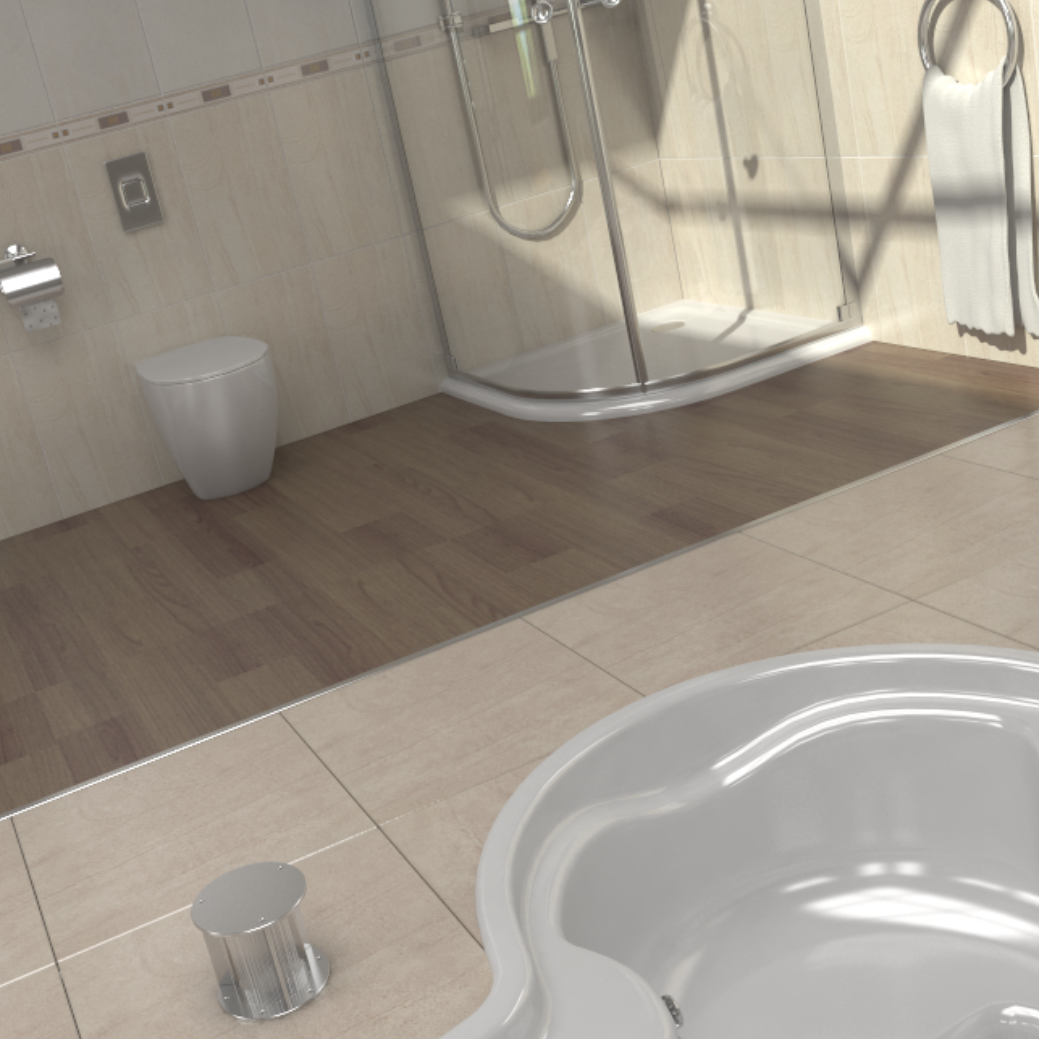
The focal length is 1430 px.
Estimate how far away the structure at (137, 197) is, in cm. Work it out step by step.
Opposite edges: (125, 156), (145, 227)
True size ≈ 20.3 cm
Apparent size = √((145 - 125)² + (227 - 156)²) = 74 px
Distance from the camera = focal length · true size / apparent size = 1430 · 20.3 / 74 = 392.3 cm
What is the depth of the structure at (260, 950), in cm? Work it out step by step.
Opposite edges: (237, 868), (287, 1012)
True size ≈ 19.6 cm
Apparent size = √((287 - 237)² + (1012 - 868)²) = 152 px
Distance from the camera = focal length · true size / apparent size = 1430 · 19.6 / 152 = 184.4 cm
